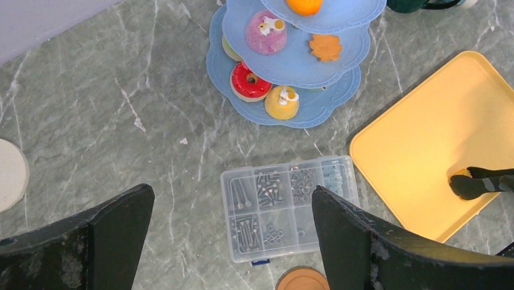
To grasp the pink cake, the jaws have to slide right.
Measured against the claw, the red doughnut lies right.
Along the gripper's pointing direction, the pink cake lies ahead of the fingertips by 266 mm.
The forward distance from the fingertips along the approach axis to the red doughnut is 292 mm.
